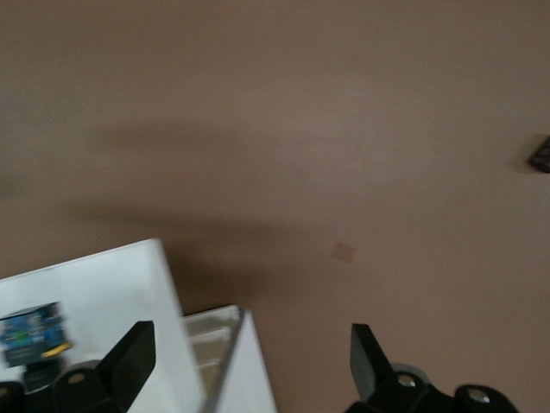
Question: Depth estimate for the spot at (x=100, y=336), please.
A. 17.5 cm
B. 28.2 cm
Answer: B

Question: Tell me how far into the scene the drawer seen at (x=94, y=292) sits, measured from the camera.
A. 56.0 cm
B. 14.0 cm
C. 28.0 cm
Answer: C

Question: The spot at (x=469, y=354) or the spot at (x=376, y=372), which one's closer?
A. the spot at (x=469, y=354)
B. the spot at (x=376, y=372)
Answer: B

